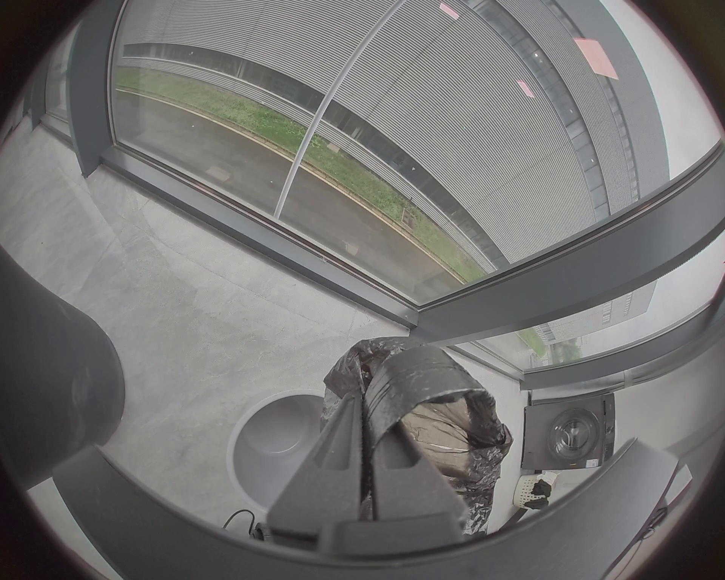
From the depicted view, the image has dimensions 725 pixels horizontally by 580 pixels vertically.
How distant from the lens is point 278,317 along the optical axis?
528mm

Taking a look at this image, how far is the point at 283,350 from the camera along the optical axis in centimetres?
50.5

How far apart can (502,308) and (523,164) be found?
0.38m

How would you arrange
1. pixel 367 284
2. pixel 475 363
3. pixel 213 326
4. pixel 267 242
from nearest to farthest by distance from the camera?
pixel 213 326 < pixel 267 242 < pixel 367 284 < pixel 475 363

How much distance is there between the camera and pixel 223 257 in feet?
1.59

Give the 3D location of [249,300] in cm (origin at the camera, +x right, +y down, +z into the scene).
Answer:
(-31.2, 2.6, 49.6)

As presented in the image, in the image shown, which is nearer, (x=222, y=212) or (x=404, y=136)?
(x=404, y=136)

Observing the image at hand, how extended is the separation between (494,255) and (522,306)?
16.3cm

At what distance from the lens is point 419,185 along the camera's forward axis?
383 millimetres

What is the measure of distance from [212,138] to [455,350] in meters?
1.23

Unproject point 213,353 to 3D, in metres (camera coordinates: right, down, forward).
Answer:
(-0.368, 0.154, 0.401)

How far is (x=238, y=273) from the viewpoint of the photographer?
0.50 m

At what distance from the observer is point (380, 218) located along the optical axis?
1.582 feet

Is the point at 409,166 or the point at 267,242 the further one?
the point at 267,242

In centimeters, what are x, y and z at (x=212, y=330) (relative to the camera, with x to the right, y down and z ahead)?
(-38.0, 10.0, 41.6)

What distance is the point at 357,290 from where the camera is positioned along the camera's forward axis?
2.156 feet

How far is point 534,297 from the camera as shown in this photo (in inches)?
16.41

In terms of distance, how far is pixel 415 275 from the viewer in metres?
0.65

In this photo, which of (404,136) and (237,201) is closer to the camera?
(404,136)

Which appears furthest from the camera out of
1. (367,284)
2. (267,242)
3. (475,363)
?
(475,363)

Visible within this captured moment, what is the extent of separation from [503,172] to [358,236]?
39.3 cm

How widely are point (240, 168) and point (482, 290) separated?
792mm

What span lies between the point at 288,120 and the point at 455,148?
1.089 feet
